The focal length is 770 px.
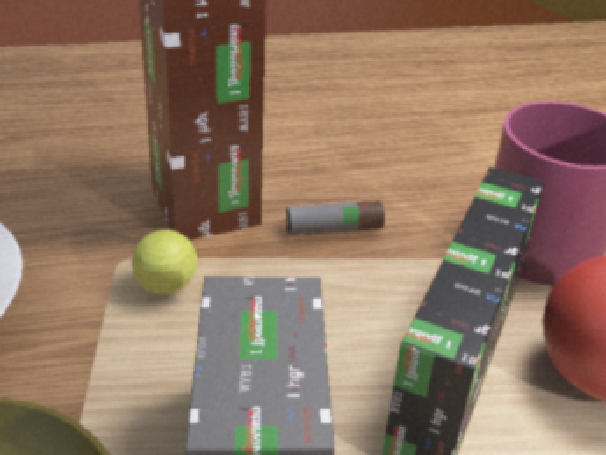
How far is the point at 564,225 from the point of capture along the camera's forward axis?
50.2 centimetres

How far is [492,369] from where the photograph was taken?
1.540ft

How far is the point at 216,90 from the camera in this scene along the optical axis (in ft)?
1.613

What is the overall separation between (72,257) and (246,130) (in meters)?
0.148

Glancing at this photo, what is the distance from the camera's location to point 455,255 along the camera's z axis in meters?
0.414

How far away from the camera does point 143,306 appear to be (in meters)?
0.498

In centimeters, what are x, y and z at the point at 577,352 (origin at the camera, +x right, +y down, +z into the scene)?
(14.9, 6.7, 42.2)

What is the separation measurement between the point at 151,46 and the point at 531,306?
0.303 m

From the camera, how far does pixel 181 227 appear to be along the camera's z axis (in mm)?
545

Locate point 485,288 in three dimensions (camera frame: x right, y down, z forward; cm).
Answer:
(9.3, 3.1, 39.4)

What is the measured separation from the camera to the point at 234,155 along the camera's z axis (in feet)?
1.728

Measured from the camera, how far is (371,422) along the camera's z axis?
0.434 metres
